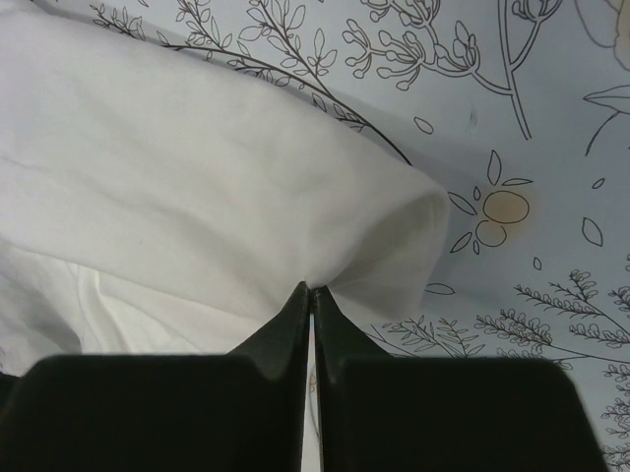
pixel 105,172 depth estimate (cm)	21.1
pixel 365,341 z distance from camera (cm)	8.7
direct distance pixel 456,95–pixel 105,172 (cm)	18.6
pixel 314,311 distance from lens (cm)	11.3
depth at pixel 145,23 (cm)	13.8
